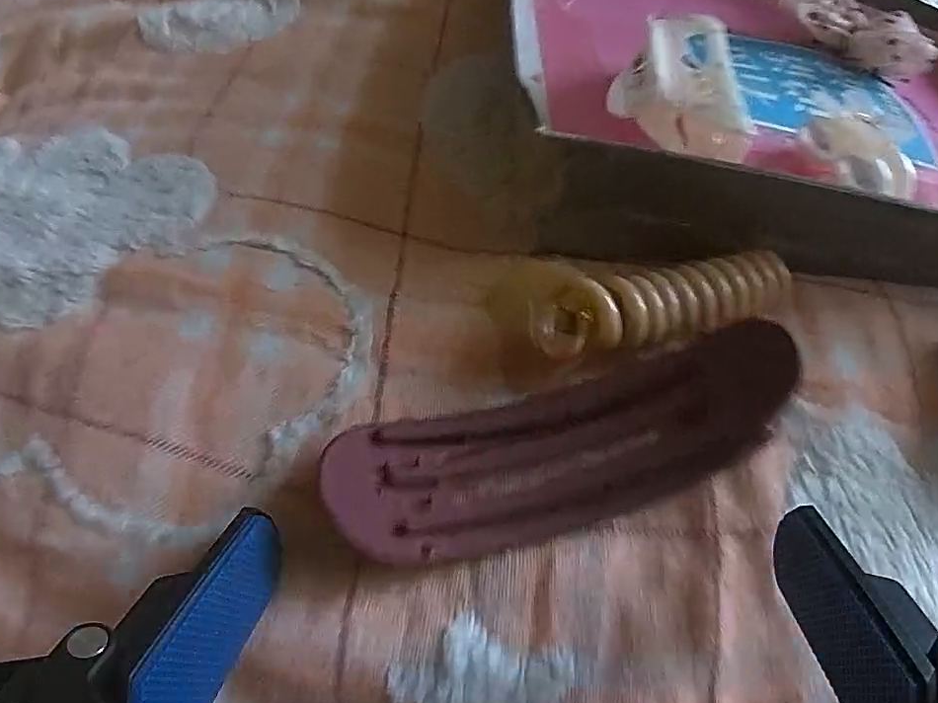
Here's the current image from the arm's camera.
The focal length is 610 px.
Measured across, the maroon banana clip comes to 3.0 centimeters.
In camera coordinates, the maroon banana clip has a depth of 12.0 centimeters.
